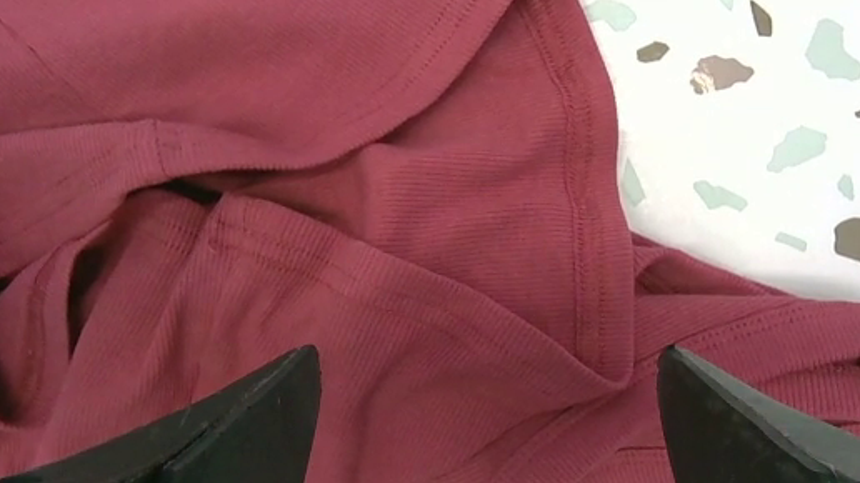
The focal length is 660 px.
the red cloth located at <397, 125> left/right of gripper ... Left.
depth to the red cloth located at <397, 125> ... 20.4 centimeters.
